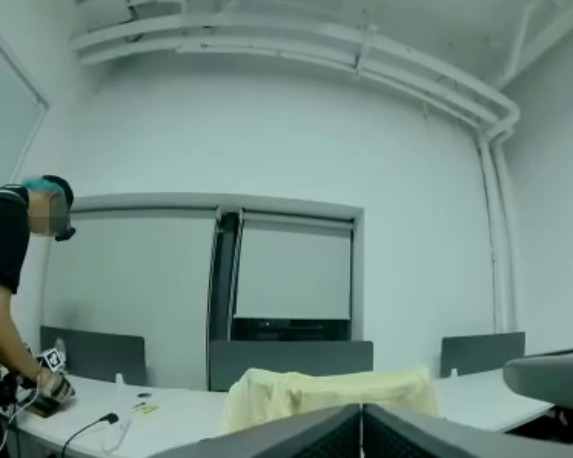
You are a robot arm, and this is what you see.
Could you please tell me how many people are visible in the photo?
One person
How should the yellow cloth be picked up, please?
Pinch a loose fold gently and lift it slowly so that it doesn't snag.
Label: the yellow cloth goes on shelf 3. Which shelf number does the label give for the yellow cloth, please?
Shelf 3
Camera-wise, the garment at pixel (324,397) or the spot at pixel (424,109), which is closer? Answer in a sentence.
The garment at pixel (324,397) is in front.
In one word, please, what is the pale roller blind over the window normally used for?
Shading
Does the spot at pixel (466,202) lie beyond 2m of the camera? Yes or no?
no
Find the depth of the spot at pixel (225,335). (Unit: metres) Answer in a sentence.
The camera is 1.28m from the spot at pixel (225,335).
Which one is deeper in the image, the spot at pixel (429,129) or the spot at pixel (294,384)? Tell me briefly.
Looks like the spot at pixel (429,129).
